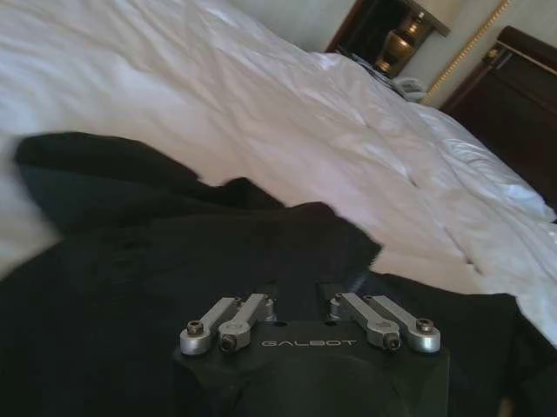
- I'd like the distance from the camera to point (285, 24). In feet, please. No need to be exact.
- Looks like 11 ft.
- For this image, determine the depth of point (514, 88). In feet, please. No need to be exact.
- That's 6 ft.
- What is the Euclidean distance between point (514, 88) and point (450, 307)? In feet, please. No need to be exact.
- Roughly 6 ft.
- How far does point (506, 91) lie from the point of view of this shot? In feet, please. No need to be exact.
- Somewhere near 6 ft.
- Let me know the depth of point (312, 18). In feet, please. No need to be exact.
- That's 11 ft.
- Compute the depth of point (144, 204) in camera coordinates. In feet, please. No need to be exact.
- Maybe 1 ft.
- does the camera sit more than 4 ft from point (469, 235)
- no
